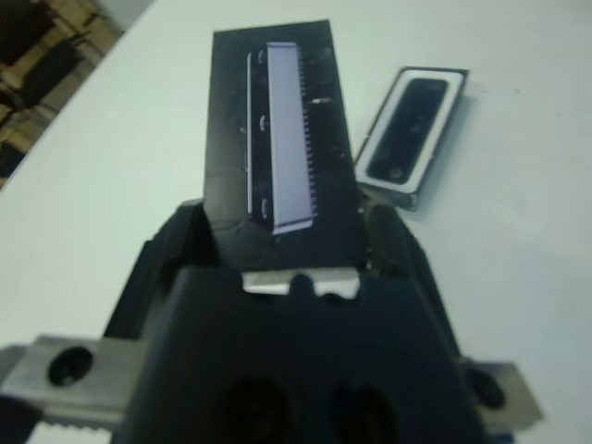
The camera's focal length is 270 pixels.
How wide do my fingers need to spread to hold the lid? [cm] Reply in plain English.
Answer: The true width of the lid is 5.4 cm.
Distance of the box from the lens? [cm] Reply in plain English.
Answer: The depth at the box is 18.9 cm.
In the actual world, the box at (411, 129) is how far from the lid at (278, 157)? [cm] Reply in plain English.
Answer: The box and the lid sit about 13.2 cm from each other.
